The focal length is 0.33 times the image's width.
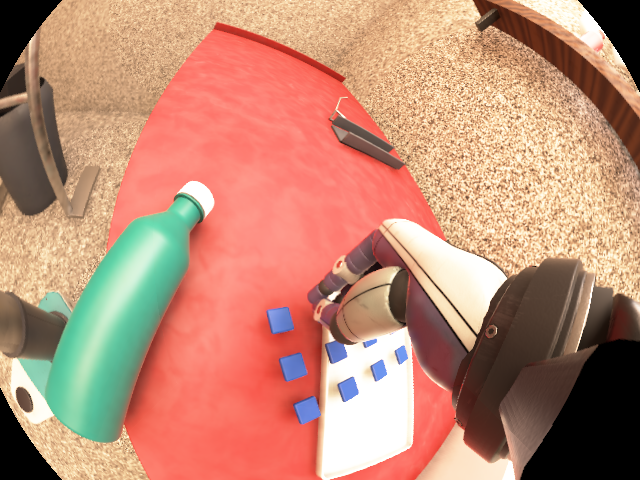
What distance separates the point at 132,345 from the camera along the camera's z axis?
77 mm

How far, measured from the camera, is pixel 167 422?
0.09 metres

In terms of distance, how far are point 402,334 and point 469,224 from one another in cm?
62.3

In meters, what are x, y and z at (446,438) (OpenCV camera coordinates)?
(0.236, 0.370, 0.219)

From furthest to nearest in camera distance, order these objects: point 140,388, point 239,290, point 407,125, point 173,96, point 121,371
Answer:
point 407,125
point 173,96
point 239,290
point 140,388
point 121,371

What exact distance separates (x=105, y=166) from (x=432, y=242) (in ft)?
5.20

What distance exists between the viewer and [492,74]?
0.48 meters

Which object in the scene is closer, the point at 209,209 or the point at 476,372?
the point at 476,372

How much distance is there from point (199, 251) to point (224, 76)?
44.0 cm

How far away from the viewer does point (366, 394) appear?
196 millimetres

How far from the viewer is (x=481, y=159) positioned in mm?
610

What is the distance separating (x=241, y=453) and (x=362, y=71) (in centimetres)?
164.1

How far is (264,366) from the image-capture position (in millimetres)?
161

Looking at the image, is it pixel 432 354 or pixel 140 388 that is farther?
pixel 140 388

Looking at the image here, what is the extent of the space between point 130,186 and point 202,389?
20.5cm

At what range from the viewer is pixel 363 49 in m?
1.04

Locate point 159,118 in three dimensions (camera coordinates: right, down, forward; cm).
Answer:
(-23.0, -17.4, 20.7)

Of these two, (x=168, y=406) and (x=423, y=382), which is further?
(x=423, y=382)

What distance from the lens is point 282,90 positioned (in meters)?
0.47

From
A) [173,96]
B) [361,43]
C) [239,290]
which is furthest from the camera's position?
[361,43]

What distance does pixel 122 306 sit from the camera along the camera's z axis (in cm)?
7.7

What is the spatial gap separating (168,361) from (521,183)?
95.8 cm

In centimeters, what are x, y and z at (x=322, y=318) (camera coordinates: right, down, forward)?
(0.2, 5.2, 13.3)
